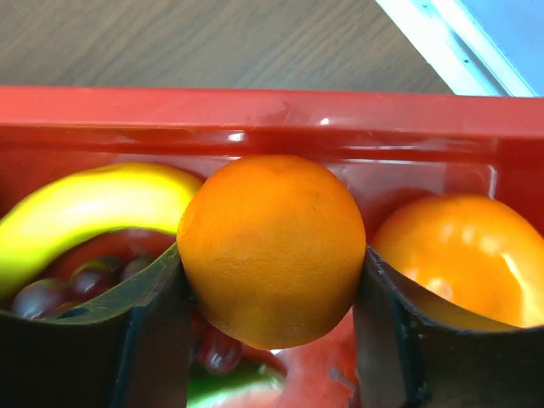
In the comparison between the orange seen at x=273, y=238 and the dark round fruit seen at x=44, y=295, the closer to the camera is the orange.
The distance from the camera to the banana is 6.3 in.
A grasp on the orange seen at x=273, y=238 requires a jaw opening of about 2.5 in.
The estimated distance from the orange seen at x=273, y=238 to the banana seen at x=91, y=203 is 4.2 in.
